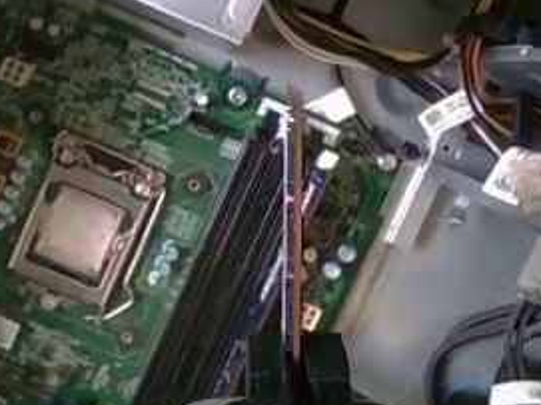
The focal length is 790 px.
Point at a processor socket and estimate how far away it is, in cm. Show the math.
Pixel: (84, 232)
Edge pixels: (58, 294), (115, 153)
Apparent span = sqrt((115 - 58)**2 + (294 - 153)**2) = 152 px
Actual span ~ 6.7 cm
Distance = focal length * actual span / apparent span = 790 * 6.7 / 152 = 34.8 cm
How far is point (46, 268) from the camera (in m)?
0.344
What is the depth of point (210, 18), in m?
0.202
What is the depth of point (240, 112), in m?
0.348
